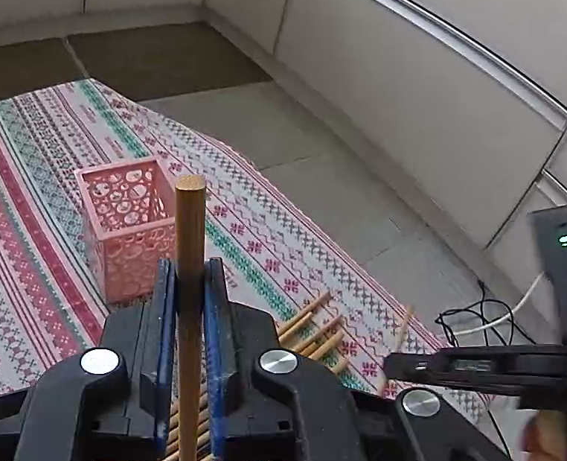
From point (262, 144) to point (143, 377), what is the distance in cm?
100.8

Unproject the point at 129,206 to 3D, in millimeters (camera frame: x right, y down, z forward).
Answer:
(-139, -20, 401)

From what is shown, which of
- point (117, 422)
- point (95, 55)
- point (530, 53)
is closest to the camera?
point (117, 422)

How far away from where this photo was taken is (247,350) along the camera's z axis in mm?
89

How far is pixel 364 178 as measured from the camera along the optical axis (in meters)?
1.072

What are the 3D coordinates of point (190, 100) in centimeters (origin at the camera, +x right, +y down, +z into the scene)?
(-23.1, -32.4, 110.1)

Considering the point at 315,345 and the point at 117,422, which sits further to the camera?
the point at 315,345

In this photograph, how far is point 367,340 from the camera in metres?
0.441

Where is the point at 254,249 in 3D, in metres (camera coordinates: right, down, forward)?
(-0.030, 0.020, 0.481)

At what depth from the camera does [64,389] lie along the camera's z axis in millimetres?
66

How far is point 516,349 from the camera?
0.205 meters

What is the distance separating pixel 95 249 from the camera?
1.099ft

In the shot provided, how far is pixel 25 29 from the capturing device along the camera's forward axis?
1.049 m

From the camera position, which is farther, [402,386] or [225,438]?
[402,386]

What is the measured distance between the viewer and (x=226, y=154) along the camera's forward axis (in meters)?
0.579

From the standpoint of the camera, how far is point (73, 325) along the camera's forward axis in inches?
14.24

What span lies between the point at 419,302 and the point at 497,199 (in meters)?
0.244

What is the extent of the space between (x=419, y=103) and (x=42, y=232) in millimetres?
752

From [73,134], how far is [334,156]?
2.312 ft

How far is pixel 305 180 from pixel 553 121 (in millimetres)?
541

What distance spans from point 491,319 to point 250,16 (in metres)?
1.007

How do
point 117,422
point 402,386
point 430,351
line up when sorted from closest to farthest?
point 117,422, point 402,386, point 430,351

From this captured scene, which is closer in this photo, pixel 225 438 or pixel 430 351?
pixel 225 438
